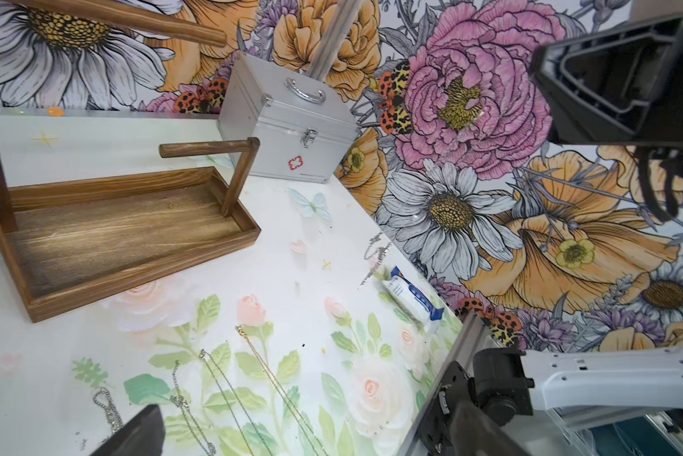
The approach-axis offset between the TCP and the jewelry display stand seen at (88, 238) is 29 cm.
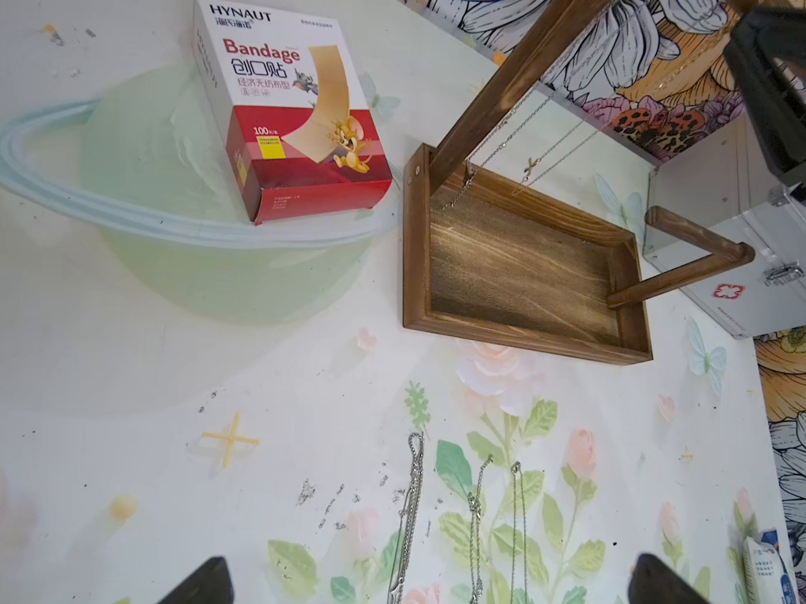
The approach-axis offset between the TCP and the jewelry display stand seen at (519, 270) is 36 cm.
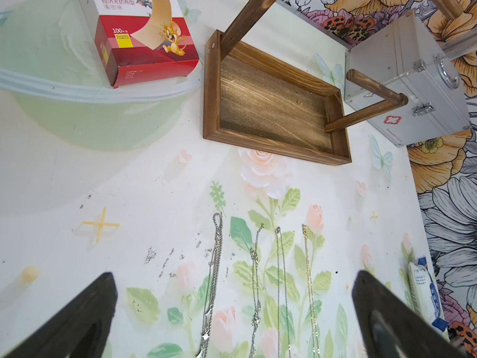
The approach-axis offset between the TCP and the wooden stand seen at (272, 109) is 35 cm.
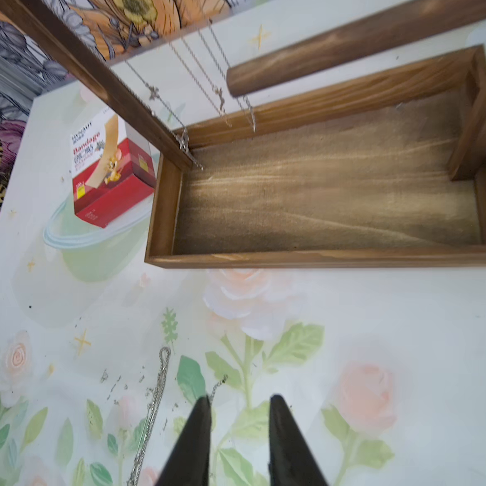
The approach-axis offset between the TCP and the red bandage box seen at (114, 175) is 28 cm.
